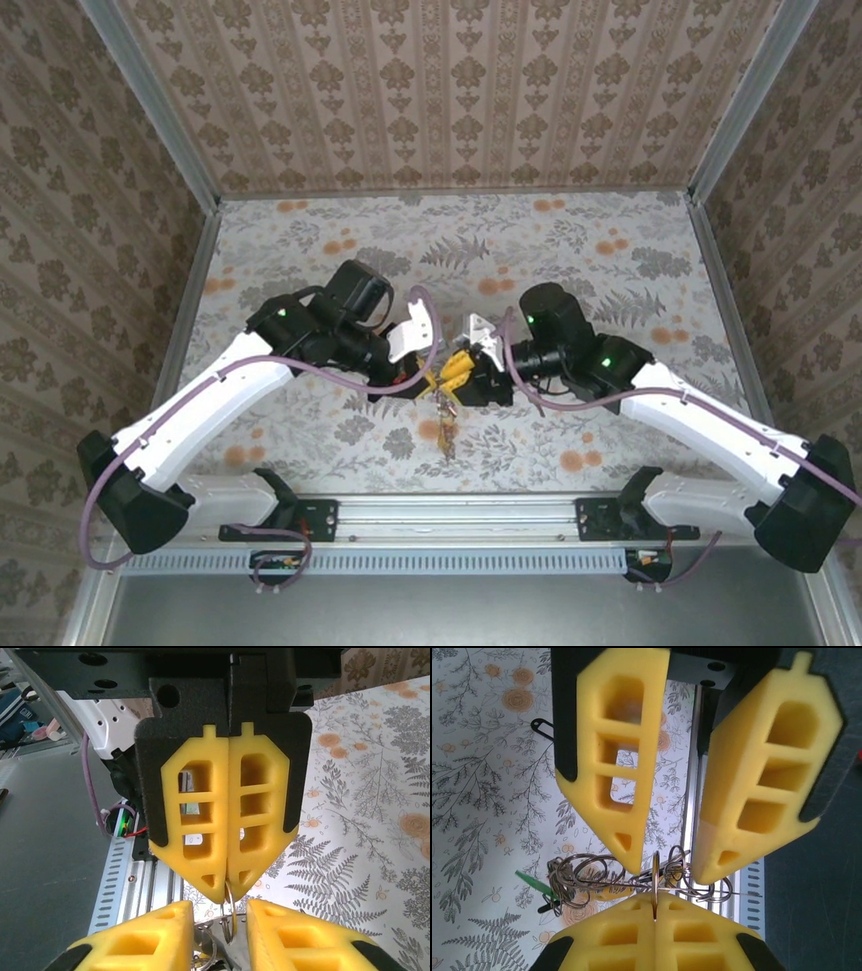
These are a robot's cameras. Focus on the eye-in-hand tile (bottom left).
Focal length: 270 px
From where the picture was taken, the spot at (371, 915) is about 12 in away.
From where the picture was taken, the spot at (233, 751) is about 3 in away.
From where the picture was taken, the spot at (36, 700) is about 28 in away.
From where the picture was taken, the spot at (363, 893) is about 13 in away.
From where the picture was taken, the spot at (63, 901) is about 16 in away.
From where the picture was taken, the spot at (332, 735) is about 20 in away.
